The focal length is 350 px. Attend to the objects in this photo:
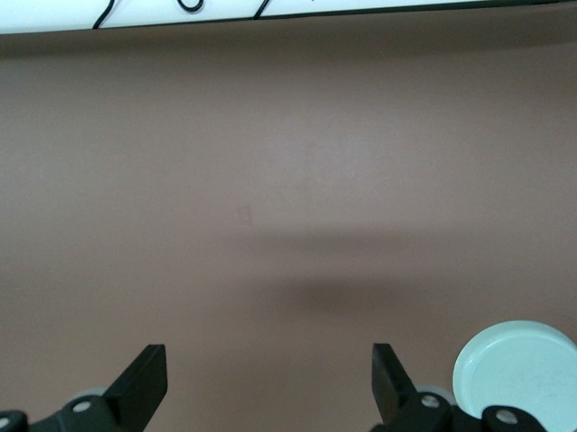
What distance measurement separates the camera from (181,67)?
0.512 meters

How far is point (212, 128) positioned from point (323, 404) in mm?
454

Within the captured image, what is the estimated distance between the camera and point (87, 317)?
1.880ft

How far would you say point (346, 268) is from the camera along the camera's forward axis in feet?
1.680

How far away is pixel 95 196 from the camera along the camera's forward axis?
550mm

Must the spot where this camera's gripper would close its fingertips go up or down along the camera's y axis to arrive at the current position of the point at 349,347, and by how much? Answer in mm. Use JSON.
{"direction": "down", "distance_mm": 130}

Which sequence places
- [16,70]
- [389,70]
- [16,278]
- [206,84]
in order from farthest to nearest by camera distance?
[16,278]
[16,70]
[206,84]
[389,70]

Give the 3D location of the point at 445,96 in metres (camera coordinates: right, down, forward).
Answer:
(0.210, -0.168, 0.472)

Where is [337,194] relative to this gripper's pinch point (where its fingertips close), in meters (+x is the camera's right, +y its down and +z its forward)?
(0.077, -0.098, 0.339)

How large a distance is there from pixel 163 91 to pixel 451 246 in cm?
47.6

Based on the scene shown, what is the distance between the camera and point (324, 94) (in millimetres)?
492

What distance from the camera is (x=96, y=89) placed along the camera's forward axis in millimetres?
532

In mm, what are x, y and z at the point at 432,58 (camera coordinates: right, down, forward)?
(191, -220, 470)

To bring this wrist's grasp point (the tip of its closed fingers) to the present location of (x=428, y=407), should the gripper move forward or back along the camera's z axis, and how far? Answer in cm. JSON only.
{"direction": "back", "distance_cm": 6.3}

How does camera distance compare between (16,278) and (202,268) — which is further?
(16,278)

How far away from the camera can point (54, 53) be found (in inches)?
21.03

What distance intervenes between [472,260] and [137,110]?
539 mm

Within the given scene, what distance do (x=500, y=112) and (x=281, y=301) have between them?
15.97 inches

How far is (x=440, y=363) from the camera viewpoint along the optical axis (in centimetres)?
50.9

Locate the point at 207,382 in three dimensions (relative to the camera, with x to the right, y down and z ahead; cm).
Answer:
(-13.4, 26.2, 55.7)

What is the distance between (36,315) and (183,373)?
0.271m

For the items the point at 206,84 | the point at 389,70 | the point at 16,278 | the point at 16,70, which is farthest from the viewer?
the point at 16,278

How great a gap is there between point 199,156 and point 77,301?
319mm

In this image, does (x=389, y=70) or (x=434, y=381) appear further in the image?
(x=434, y=381)

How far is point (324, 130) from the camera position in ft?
1.629

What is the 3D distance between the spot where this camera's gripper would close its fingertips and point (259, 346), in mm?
401
